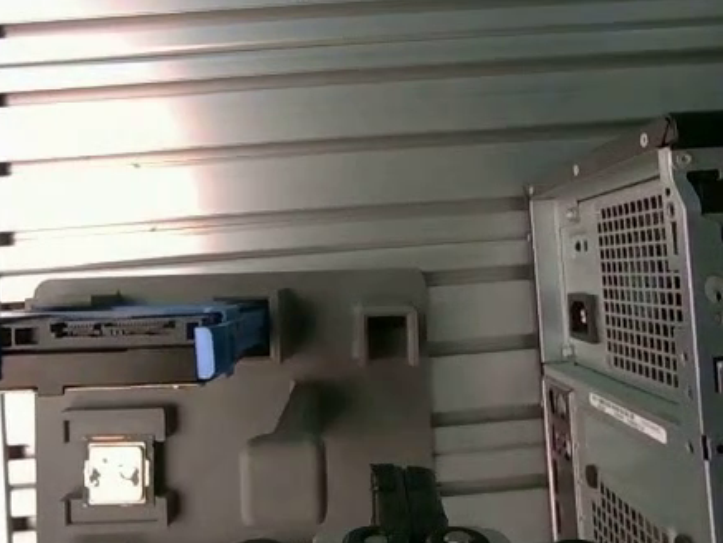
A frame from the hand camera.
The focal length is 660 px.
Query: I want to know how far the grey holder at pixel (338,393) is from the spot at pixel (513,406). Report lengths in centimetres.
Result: 10.0 centimetres
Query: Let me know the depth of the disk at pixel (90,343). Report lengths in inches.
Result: 8.5 inches
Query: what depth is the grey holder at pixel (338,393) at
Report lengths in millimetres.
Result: 368 millimetres
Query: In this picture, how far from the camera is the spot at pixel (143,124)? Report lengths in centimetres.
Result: 37.2 centimetres
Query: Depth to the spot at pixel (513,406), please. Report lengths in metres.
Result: 0.375 metres
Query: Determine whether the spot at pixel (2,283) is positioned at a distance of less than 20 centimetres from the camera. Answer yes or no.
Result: no
